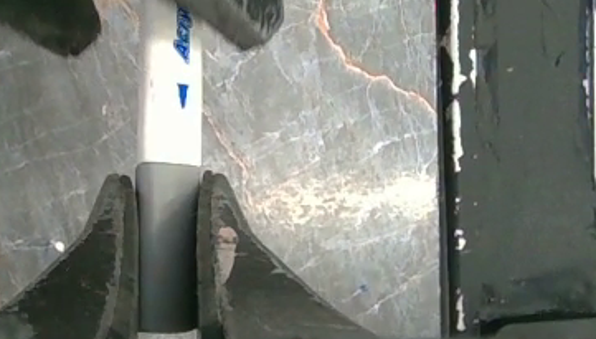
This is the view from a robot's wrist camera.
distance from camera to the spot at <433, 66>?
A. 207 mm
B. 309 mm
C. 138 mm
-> B
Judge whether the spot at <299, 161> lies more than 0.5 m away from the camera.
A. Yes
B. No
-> B
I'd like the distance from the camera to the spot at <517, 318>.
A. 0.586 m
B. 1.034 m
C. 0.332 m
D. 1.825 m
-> C
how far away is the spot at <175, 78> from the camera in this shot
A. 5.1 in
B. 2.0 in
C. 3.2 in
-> A
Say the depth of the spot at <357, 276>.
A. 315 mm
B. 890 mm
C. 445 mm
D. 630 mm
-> A
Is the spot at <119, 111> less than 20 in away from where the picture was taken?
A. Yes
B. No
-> A
